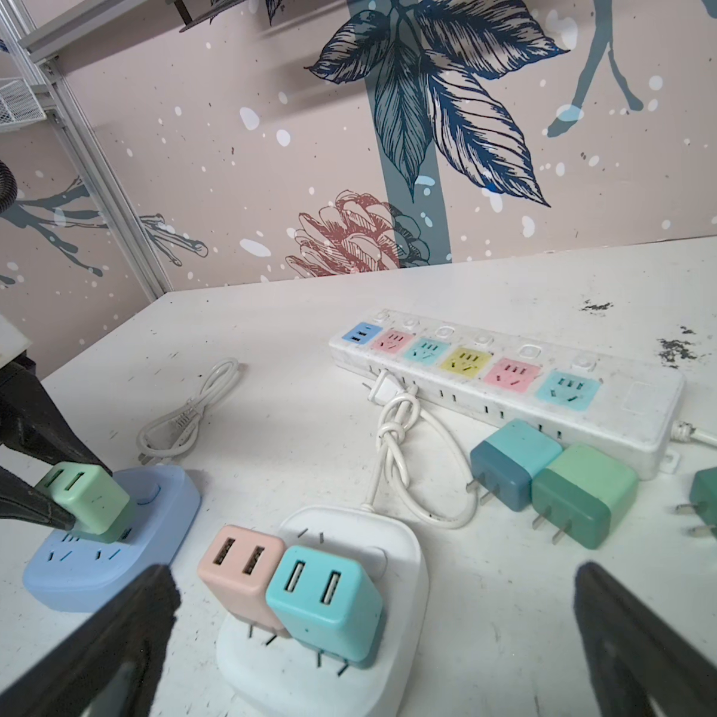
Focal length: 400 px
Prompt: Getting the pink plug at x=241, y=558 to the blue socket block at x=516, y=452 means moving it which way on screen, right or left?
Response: right

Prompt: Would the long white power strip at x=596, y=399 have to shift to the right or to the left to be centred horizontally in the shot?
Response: left

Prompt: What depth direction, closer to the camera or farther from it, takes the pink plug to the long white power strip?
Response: farther

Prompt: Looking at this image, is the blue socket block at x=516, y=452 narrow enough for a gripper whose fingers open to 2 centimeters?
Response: nope

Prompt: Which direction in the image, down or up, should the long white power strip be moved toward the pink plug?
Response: down

